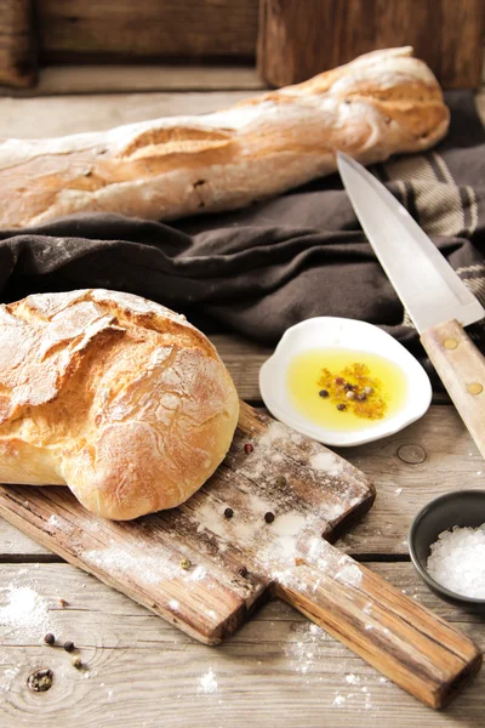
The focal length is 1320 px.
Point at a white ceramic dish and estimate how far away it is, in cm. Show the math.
Position in the image: (347, 341)
Edges: (263, 364), (431, 391)
Span in the image = √((431 − 263)² + (391 − 364)²) = 170 px
Physical span ≈ 11.0 cm
Distance from the camera = focal length × physical span ÷ span in the image = 1320 × 11.0 ÷ 170 = 85.4 cm
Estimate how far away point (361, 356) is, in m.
0.870
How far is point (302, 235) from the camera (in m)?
0.946
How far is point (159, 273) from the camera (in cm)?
91.1
